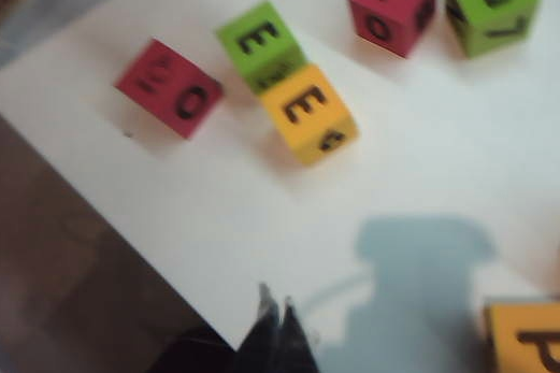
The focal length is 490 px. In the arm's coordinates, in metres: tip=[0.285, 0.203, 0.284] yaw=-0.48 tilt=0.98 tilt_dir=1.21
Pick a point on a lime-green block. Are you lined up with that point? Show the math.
Lime-green block: pixel (258, 42)
Where the gripper would land if lowered vertically: (381, 340)
Offset right in the image ~ -0.084 m
Offset up in the image ~ 0.207 m
Image right, in the arm's axes = (cos(yaw), sin(yaw)) = (cos(-0.48), sin(-0.48)) = (0.887, -0.462)
Image up, in the arm's axes = (-sin(yaw), cos(yaw)) = (0.462, 0.887)
Move = offset right * image right + offset up * image up = -0.084 * (0.887, -0.462) + 0.207 * (0.462, 0.887) = (0.021, 0.222) m
Goal = tip + move = (0.285, 0.203) + (0.021, 0.222) = (0.306, 0.425) m
Distance to move = sqrt(0.021**2 + 0.222**2) = 0.223 m
Lined up (within 0.02 m)? 0.223 >= 0.02, so no
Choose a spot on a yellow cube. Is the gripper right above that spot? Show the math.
Yellow cube: pixel (305, 108)
Where the gripper would land if lowered vertically: (381, 340)
Offset right in the image ~ -0.045 m
Offset up in the image ~ 0.150 m
Image right, in the arm's axes = (cos(yaw), sin(yaw)) = (cos(-0.48), sin(-0.48)) = (0.887, -0.462)
Image up, in the arm's axes = (-sin(yaw), cos(yaw)) = (0.462, 0.887)
Move = offset right * image right + offset up * image up = -0.045 * (0.887, -0.462) + 0.150 * (0.462, 0.887) = (0.029, 0.154) m
Goal = tip + move = (0.285, 0.203) + (0.029, 0.154) = (0.314, 0.357) m
Distance to move = sqrt(0.029**2 + 0.154**2) = 0.157 m
Lined up (within 0.02 m)? 0.157 >= 0.02, so no
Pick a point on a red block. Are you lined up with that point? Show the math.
Red block: pixel (162, 81)
Where the gripper would land if lowered vertically: (381, 340)
Offset right in the image ~ -0.160 m
Offset up in the image ~ 0.181 m
Image right, in the arm's axes = (cos(yaw), sin(yaw)) = (cos(-0.48), sin(-0.48)) = (0.887, -0.462)
Image up, in the arm's axes = (-sin(yaw), cos(yaw)) = (0.462, 0.887)
Move = offset right * image right + offset up * image up = -0.160 * (0.887, -0.462) + 0.181 * (0.462, 0.887) = (-0.058, 0.234) m
Goal = tip + move = (0.285, 0.203) + (-0.058, 0.234) = (0.227, 0.437) m
Distance to move = sqrt((-0.058)**2 + 0.234**2) = 0.241 m
Lined up (within 0.02 m)? 0.241 >= 0.02, so no
